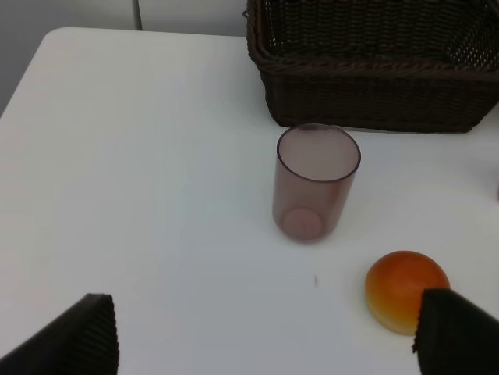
To grasp the cup, what opening width is needed?
[A] 0.16 m [B] 0.07 m [C] 0.10 m [D] 0.04 m
[B] 0.07 m
What's the overall length of the cup?
[A] 0.11 m [B] 0.18 m
[A] 0.11 m
camera to the fruit distance pls
[A] 0.24 m [B] 0.38 m
[B] 0.38 m
